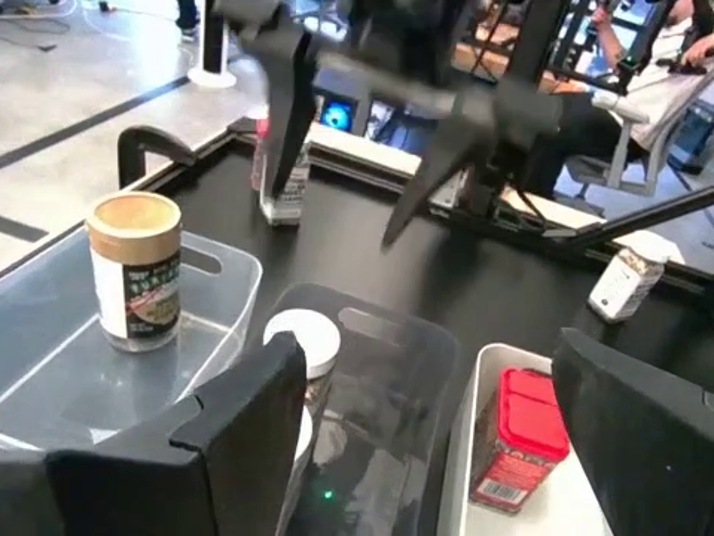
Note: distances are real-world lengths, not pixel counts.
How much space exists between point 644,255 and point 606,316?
9.4 centimetres

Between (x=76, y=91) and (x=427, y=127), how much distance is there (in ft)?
9.780

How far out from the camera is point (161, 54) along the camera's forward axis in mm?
3347

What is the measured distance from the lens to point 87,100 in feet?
8.500

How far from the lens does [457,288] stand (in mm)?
575

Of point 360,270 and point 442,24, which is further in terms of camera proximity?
point 360,270

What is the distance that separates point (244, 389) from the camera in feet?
0.249

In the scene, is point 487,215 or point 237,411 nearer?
point 237,411

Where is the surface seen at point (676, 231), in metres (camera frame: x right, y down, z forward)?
(1.935, -0.221, 2.805)

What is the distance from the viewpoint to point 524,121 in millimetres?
234

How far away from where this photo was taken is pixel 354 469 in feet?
1.191

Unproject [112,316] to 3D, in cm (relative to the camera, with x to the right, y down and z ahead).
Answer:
(-18.5, 3.7, 37.3)

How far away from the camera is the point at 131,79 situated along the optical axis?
2.910 metres

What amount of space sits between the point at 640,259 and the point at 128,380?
0.533 meters

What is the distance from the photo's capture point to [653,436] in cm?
6.9

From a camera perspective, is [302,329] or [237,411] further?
[302,329]

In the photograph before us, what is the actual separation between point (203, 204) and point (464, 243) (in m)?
0.346

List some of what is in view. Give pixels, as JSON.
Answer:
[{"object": "person", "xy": [692, 61]}]
